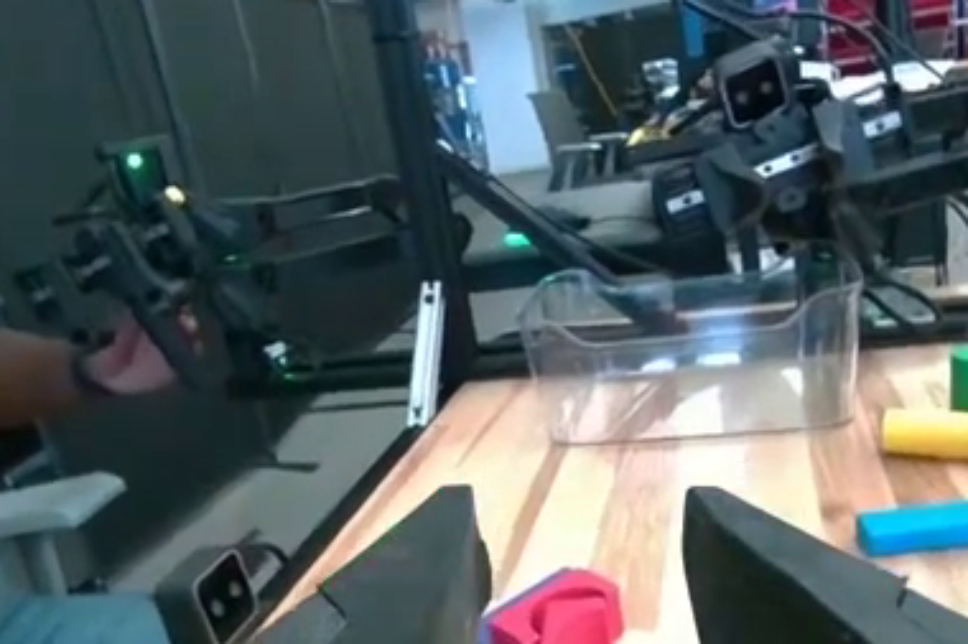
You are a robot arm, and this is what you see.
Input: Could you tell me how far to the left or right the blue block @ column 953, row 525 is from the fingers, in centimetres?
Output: right by 22.1
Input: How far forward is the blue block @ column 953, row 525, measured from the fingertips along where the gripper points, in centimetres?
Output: 28.7
